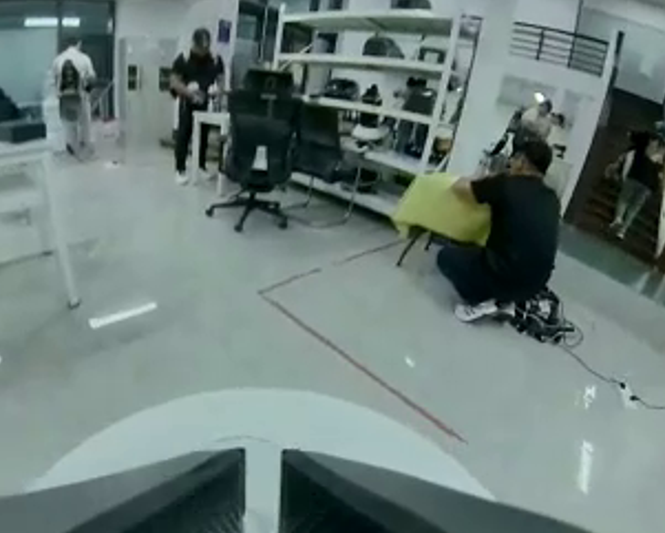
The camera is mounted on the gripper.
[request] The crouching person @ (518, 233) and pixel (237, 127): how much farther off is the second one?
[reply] 0.49m.
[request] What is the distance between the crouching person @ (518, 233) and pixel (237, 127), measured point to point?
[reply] 1.90m.
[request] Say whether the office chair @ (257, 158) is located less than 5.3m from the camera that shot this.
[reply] Yes.
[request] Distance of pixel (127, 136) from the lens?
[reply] 5.03m.
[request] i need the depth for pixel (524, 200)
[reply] 1.71m.
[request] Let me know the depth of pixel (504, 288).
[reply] 1.87m.
